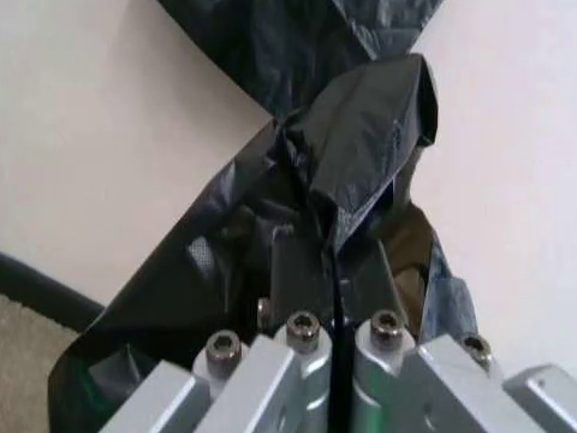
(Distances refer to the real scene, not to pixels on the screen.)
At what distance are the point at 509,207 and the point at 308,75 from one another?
44.8 centimetres

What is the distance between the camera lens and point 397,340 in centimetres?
9.1

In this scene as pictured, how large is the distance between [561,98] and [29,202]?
2.571 feet

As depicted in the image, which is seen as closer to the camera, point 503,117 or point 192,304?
point 192,304

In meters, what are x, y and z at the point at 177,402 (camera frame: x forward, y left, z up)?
(0.072, 0.021, -0.026)

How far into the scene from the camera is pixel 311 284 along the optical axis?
10.9 cm

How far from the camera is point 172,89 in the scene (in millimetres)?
482

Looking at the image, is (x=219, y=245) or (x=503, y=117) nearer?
(x=219, y=245)

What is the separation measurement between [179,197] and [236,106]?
12.9 cm

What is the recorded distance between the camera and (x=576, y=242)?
2.527ft

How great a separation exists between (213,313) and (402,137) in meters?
0.08

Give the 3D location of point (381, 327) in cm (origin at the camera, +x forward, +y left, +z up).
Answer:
(9.1, -2.2, -2.0)

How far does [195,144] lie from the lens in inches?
20.43

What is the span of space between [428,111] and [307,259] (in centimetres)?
6.6

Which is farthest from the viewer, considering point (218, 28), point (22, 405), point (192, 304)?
point (22, 405)

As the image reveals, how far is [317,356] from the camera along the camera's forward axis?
89 mm

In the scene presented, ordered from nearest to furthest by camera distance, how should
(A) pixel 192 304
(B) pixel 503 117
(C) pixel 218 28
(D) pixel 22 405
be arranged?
(A) pixel 192 304 < (C) pixel 218 28 < (D) pixel 22 405 < (B) pixel 503 117

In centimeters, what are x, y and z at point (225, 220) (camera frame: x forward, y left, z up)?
(14.6, 2.4, -0.1)

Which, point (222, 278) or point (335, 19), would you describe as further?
point (335, 19)

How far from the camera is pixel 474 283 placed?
0.76m

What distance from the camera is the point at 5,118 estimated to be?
1.495 ft

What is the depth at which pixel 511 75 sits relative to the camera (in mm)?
570

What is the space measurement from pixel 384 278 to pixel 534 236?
2.498 ft
